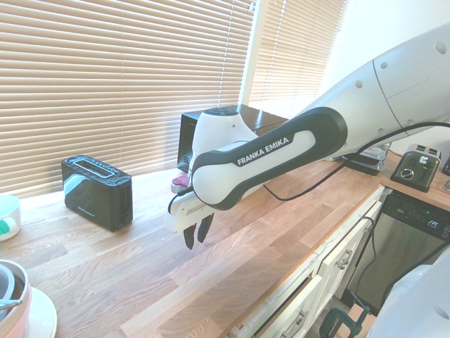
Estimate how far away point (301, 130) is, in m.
0.35
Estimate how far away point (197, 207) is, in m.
0.60
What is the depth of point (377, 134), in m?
0.34
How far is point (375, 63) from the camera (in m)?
0.34
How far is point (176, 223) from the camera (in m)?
0.56
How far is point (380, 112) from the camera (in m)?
0.33
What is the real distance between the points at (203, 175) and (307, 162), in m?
0.16
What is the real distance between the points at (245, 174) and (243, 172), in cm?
0.4
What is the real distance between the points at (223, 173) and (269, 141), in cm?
8.6
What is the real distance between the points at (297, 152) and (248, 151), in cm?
6.7
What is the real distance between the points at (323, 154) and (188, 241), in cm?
42.4
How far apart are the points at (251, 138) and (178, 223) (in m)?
0.22
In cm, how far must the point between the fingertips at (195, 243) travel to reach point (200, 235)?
2.3
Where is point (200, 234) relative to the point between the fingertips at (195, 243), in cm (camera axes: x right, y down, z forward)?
1.2, -2.2, 0.4
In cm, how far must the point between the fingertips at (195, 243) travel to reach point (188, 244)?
3.0
